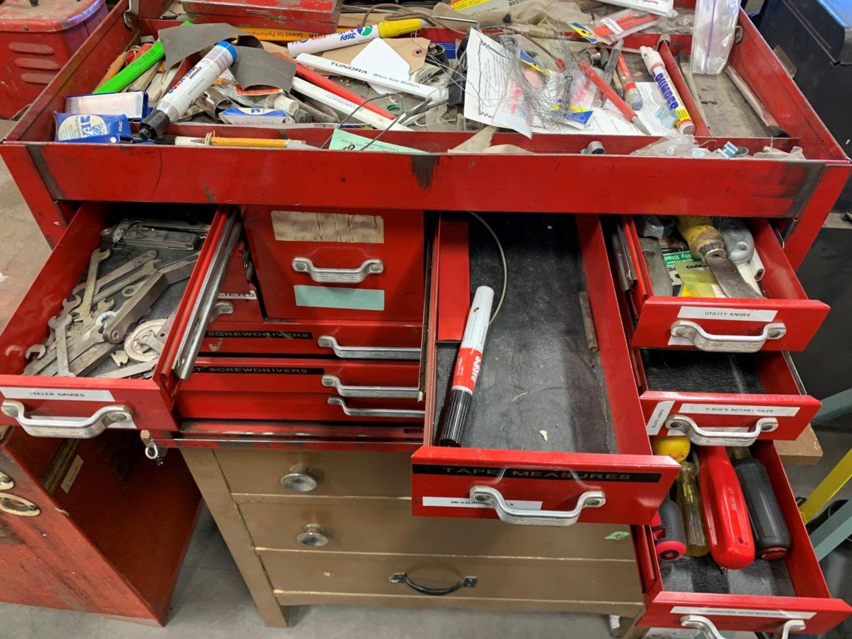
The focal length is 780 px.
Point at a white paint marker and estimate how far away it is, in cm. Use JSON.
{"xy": [372, 77], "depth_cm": 67.4}
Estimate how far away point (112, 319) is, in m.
0.577
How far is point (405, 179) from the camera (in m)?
0.572
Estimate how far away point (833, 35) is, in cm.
72.2
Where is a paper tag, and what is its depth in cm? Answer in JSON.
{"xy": [741, 613], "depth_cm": 57.1}
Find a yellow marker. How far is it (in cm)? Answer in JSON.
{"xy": [355, 37], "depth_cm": 70.2}
